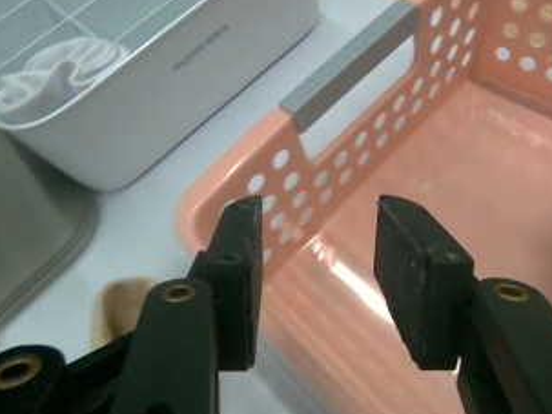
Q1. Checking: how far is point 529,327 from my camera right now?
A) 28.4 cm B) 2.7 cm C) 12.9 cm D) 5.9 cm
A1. D

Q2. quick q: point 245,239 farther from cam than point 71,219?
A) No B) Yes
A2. A

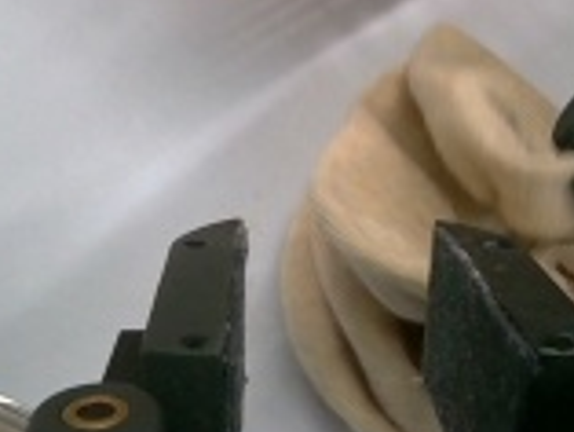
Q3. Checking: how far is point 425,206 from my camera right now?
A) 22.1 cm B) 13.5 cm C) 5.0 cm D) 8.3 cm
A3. B

